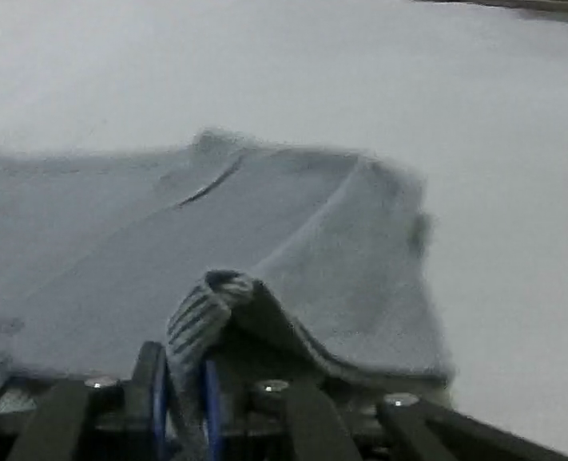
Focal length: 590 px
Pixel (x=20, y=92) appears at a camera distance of 0.440 metres.
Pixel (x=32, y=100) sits 0.422 metres from the camera.
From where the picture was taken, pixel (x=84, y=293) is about 0.233 metres away.
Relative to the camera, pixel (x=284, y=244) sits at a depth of 0.259 metres.
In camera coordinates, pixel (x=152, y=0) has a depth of 0.713 metres.
